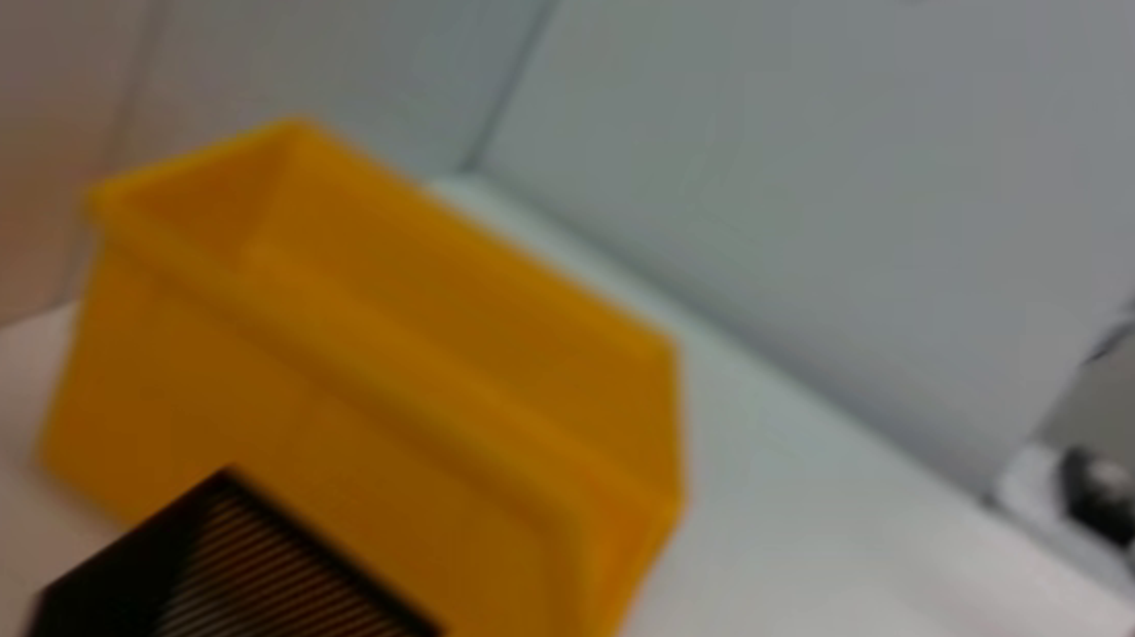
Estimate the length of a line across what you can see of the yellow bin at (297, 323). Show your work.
Physical size ≈ 23.3 cm
Edges: (98, 268), (669, 527)
Apparent size = sqrt((669 - 98)^2 + (527 - 268)^2) = 627 px
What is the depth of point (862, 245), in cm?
80.2
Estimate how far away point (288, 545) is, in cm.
32.5
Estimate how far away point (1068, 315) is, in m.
0.76
